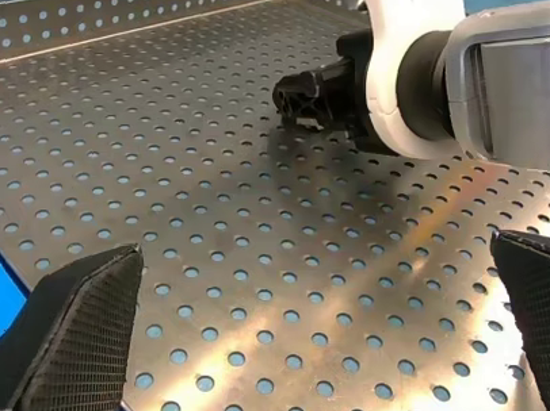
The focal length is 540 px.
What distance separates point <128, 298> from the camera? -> Approximately 98 millimeters
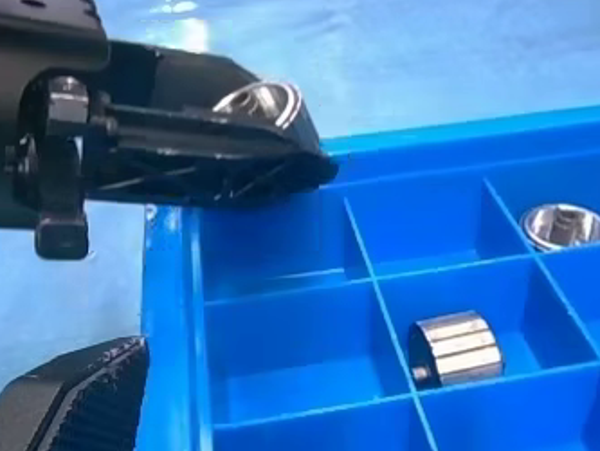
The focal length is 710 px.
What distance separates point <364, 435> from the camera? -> Approximately 199 millimeters
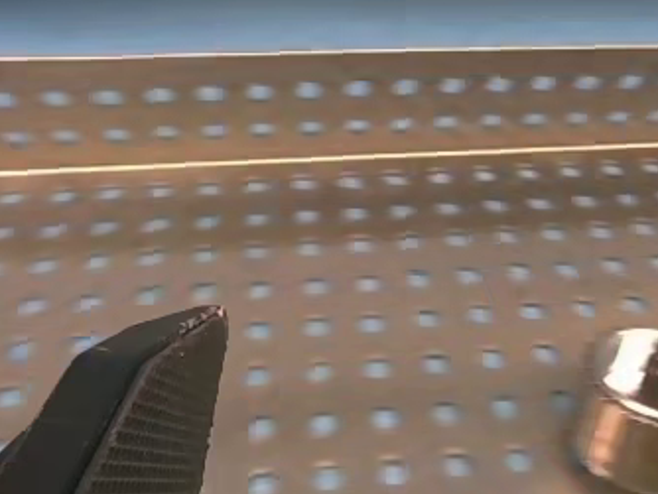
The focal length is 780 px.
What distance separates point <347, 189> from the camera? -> Approximately 266 millimeters
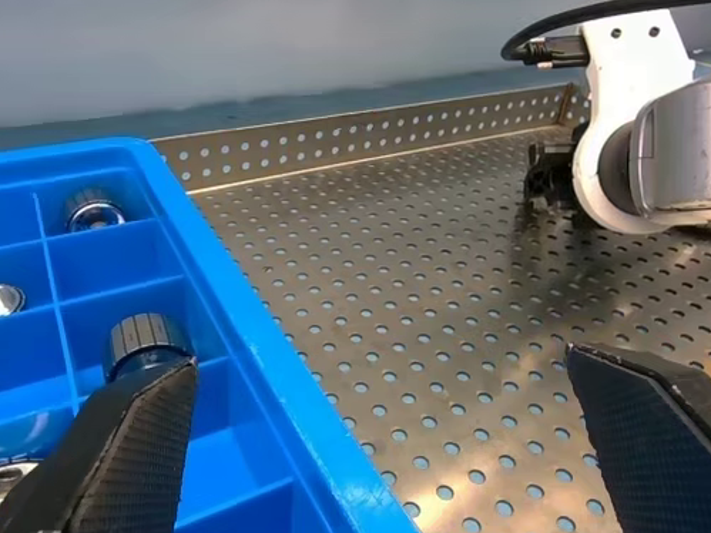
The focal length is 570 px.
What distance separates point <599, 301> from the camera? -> Approximately 335 millimeters
